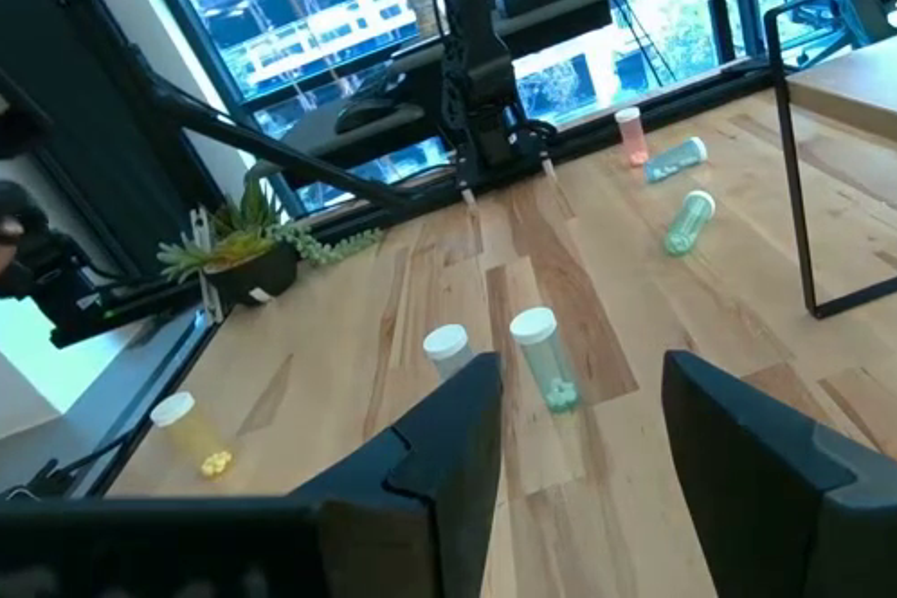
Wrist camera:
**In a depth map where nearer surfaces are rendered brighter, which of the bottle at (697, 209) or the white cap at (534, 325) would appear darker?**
the bottle

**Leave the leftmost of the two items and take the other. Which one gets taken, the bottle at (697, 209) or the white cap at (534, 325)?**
the bottle

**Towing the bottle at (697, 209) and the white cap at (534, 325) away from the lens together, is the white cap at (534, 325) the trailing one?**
yes

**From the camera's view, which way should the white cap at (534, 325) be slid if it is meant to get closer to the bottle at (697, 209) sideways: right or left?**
right

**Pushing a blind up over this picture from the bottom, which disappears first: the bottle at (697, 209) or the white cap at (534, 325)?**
the white cap

